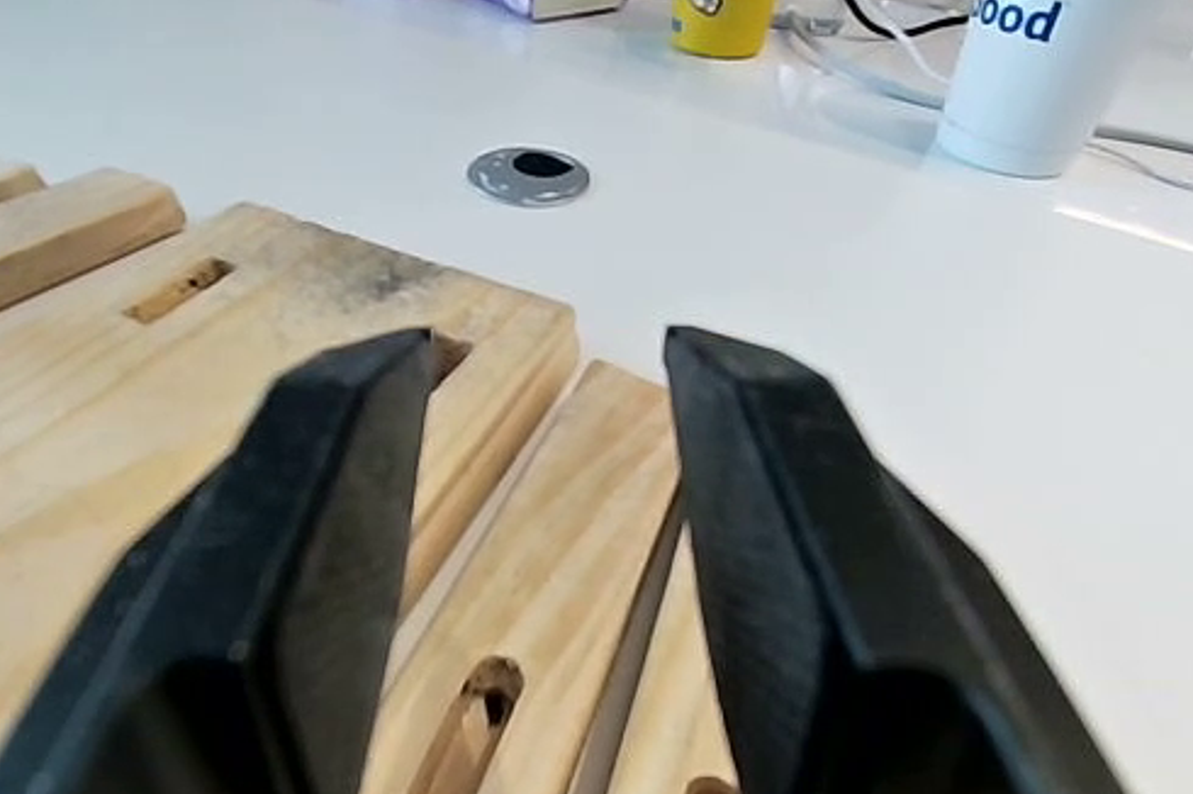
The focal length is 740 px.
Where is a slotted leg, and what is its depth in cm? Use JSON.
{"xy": [517, 658], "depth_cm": 14.1}
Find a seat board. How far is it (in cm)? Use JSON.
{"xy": [105, 415], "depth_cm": 18.0}
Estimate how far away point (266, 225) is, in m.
0.253
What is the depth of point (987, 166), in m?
0.383
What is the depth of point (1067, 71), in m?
0.344
